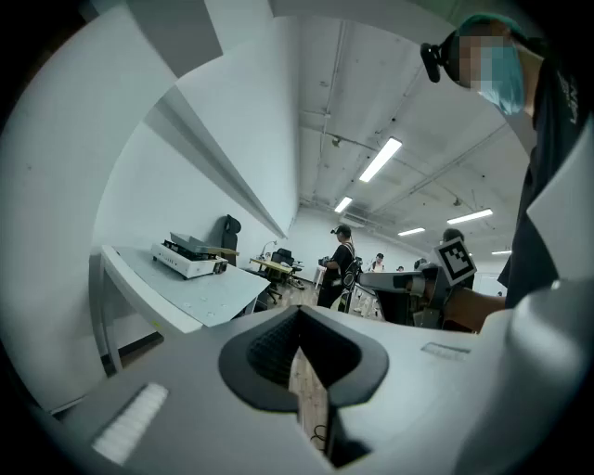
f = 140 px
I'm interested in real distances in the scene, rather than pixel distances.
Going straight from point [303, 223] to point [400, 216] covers 11.1 ft.
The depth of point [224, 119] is 2.1 ft.
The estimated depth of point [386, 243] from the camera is 15.2 ft.
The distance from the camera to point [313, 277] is 15.1 ft.
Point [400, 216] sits 13.3 ft from the camera.
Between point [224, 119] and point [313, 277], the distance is 15.0 ft.
